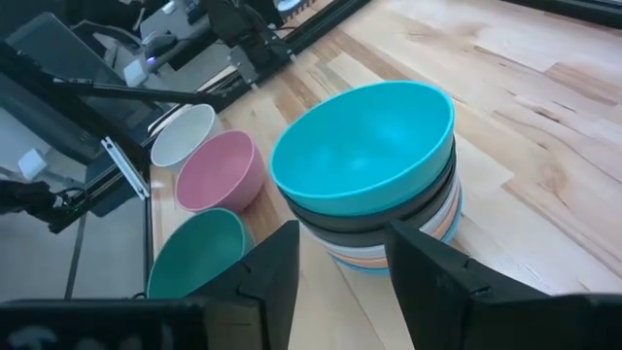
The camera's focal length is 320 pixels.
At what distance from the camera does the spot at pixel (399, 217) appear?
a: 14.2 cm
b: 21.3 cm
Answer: b
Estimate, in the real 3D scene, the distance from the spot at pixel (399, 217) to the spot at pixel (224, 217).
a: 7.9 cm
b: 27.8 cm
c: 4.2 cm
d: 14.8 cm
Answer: b
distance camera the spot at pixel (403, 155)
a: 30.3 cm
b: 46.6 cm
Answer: a
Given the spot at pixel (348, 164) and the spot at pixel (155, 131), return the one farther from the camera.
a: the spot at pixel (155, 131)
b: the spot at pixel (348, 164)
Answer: a
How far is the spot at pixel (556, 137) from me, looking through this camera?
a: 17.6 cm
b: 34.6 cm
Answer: b
